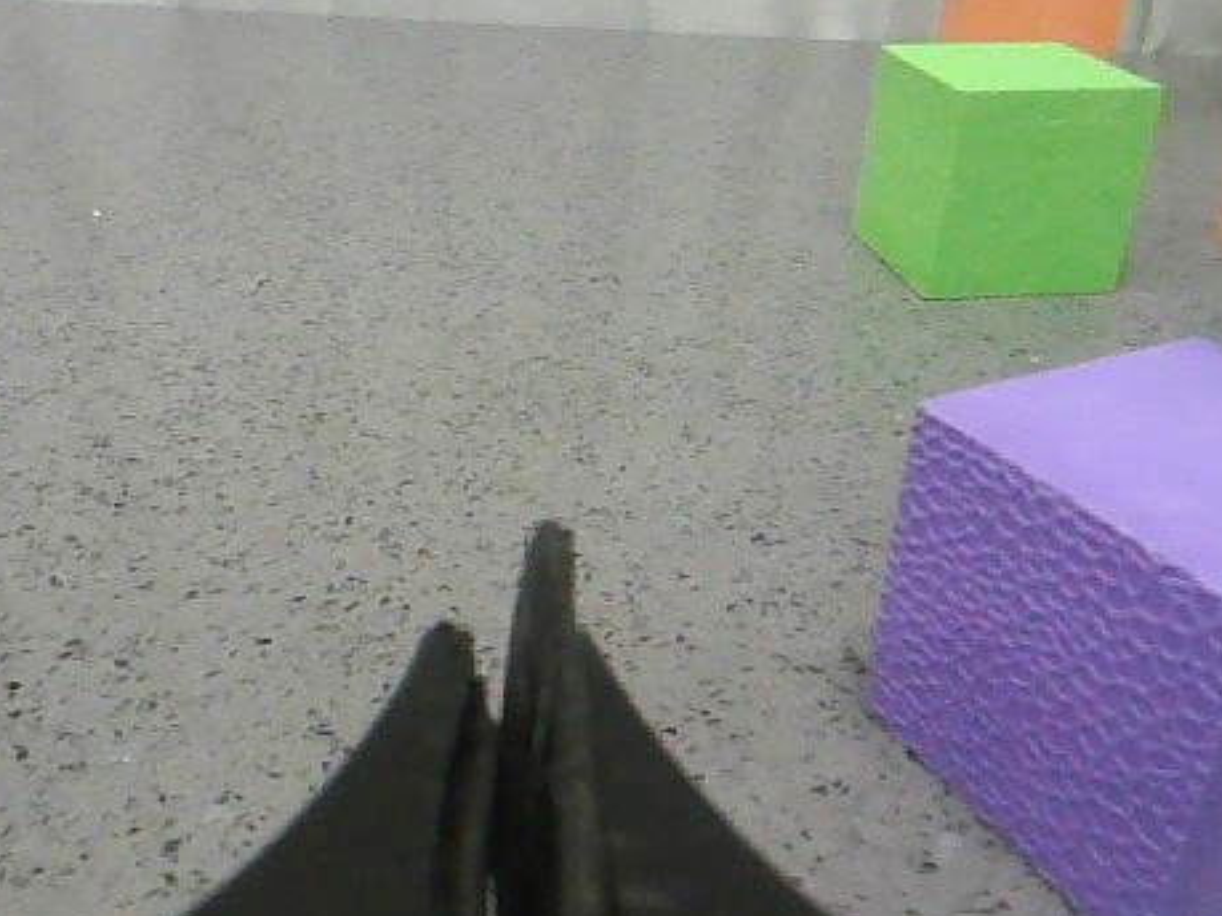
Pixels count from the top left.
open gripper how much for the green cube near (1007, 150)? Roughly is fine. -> 81 mm
